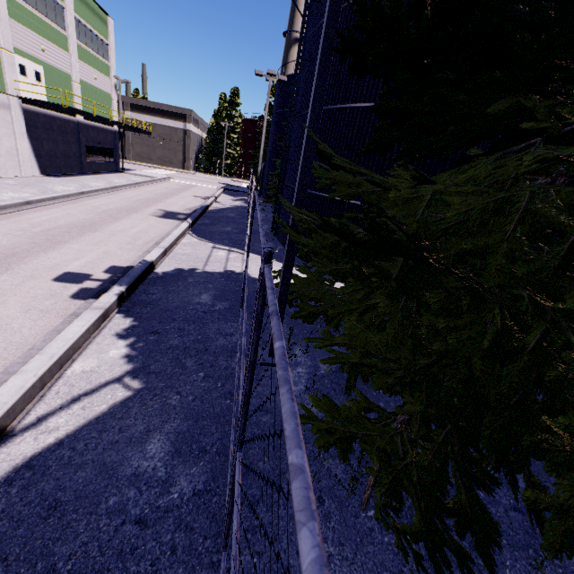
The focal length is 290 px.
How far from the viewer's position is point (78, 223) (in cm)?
1285

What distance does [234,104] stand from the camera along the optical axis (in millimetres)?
57719

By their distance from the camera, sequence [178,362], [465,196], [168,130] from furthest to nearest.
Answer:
[168,130] → [178,362] → [465,196]

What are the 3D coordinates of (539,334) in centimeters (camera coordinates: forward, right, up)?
(298, 262, -50)

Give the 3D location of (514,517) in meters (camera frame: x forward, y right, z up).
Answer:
(3.71, 2.94, -2.99)

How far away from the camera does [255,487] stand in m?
3.52

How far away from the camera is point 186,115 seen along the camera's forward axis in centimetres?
5422

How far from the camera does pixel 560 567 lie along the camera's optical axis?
3279 mm

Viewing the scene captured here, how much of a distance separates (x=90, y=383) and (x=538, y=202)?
7006mm

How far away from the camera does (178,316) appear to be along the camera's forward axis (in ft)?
23.1

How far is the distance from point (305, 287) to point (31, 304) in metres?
6.20

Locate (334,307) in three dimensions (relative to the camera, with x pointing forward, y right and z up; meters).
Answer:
(5.20, 0.87, -0.37)

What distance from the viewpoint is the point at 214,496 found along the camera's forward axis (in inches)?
132

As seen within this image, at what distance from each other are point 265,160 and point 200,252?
32.9m

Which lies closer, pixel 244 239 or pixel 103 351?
pixel 103 351

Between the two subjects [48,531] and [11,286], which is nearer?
[48,531]

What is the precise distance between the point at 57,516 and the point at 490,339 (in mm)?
4907

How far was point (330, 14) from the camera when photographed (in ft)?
12.5

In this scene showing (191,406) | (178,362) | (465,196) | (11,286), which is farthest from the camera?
(11,286)

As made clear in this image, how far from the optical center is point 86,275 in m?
8.27

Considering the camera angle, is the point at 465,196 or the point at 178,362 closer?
the point at 465,196

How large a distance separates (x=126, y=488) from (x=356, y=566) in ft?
8.67

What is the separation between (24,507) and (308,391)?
12.8ft
